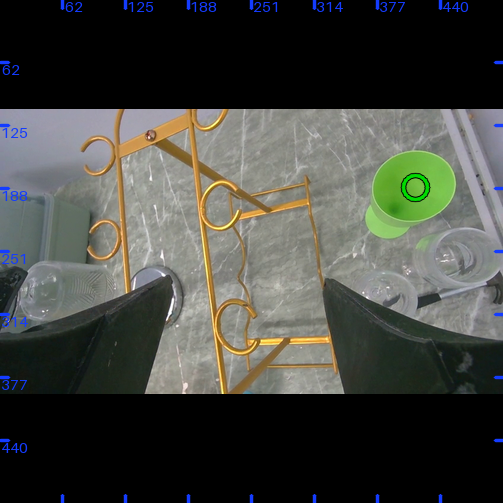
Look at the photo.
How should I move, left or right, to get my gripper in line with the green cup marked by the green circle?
Right.
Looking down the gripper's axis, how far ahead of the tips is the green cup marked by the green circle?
7.9 inches.
